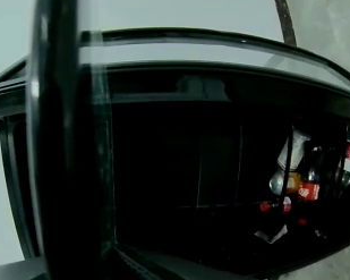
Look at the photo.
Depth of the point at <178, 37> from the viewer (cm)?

46.2 centimetres.

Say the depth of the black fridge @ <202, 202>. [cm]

I'd say 59.3 centimetres.

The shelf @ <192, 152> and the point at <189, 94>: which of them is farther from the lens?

The shelf @ <192, 152> is the more distant one.

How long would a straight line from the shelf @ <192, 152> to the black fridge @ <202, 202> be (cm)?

About 17.9 centimetres.

